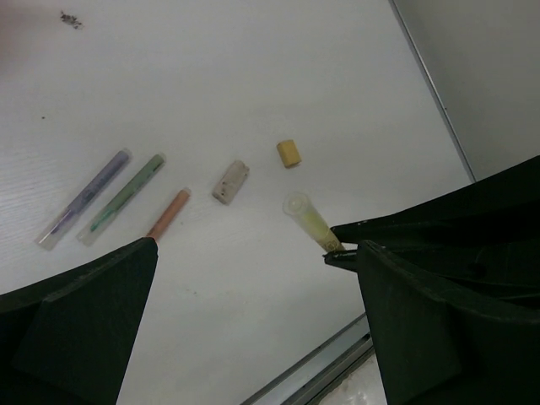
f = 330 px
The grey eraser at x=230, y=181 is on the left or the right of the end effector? left
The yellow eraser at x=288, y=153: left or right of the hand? right
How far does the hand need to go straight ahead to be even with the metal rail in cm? 1.5 cm
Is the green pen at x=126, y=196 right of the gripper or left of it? left
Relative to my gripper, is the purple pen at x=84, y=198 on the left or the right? left
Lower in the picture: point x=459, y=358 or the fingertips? point x=459, y=358
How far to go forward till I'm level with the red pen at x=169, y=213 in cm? 12.6 cm
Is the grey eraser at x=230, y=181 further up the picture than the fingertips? yes
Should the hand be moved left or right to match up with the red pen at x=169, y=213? left
